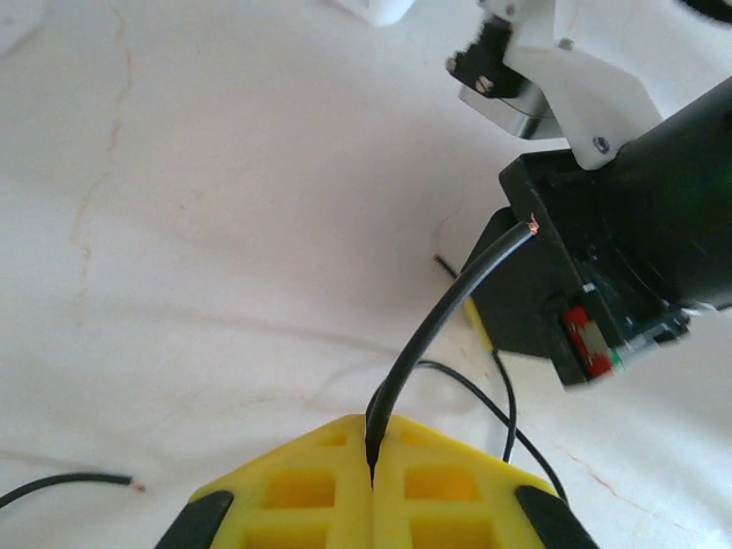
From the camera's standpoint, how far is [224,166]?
22.0 centimetres

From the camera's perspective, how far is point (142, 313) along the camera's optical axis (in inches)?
7.40

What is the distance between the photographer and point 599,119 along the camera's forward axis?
0.456ft

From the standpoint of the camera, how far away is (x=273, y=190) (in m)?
0.22

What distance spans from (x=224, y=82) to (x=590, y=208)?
193mm

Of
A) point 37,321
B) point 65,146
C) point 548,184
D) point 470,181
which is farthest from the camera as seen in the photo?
point 470,181

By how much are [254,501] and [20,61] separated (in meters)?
0.25

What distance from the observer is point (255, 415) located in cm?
18.6

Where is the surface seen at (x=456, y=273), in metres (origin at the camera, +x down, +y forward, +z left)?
(0.000, 0.233, -0.047)

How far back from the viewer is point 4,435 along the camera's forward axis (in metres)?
0.16

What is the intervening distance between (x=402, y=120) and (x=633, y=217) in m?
0.16

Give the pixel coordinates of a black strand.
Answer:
[432, 320]

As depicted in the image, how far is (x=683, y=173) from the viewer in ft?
0.37

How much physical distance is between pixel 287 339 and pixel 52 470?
9.8 cm

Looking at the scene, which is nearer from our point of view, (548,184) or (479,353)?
(548,184)

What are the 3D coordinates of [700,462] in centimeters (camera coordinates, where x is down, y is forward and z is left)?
(9.9, 23.3, -17.4)

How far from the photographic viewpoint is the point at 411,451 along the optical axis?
0.07 metres

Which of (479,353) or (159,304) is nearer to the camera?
(159,304)
